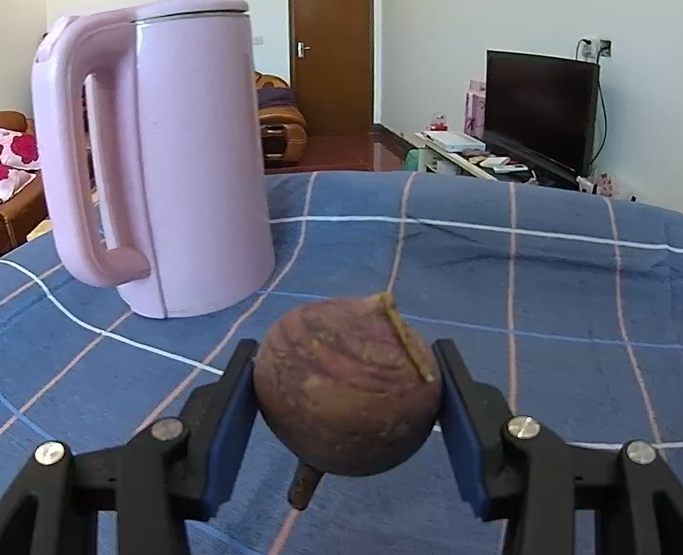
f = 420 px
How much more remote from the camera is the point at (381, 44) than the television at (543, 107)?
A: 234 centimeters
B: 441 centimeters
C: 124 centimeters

A: 234 centimeters

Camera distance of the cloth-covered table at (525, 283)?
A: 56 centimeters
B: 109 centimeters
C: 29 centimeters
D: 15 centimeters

C: 29 centimeters

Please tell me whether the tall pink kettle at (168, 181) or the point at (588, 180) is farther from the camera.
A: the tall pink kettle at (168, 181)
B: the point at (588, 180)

B: the point at (588, 180)

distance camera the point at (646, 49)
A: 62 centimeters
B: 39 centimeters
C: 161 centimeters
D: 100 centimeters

D: 100 centimeters

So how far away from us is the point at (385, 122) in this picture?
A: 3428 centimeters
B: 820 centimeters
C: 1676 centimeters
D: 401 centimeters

D: 401 centimeters

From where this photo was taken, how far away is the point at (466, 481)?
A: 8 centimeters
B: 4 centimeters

A: 8 centimeters

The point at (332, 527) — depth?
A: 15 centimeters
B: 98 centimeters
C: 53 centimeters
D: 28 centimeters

A: 15 centimeters

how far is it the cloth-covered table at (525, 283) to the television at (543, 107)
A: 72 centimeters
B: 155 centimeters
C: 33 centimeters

B: 155 centimeters

